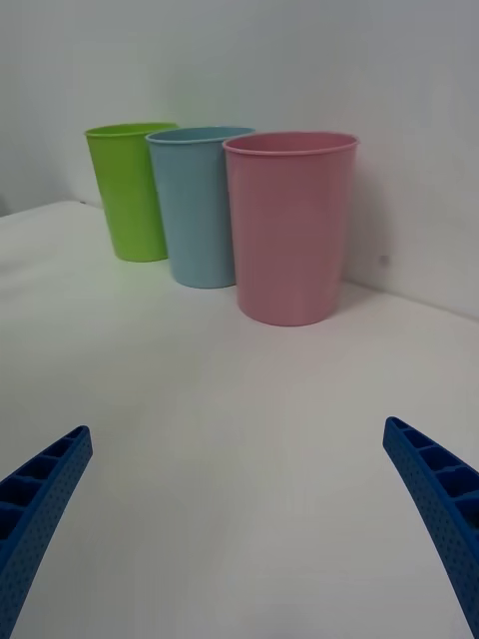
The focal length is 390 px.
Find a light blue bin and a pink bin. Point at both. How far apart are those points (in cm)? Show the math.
Light blue bin: at (198, 205), depth ≈ 55.4 cm
Pink bin: at (290, 227), depth ≈ 45.3 cm
Gap across the image ≈ 12.9 cm
Depth gap = 55.4 - 45.3 = 10.1 cm
Distance = √(gap across the image² + depth gap²) = √(12.9² + 10.1²) = 16.4 cm
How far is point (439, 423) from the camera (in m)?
0.375
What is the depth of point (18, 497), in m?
0.111
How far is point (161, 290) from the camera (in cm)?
63.7
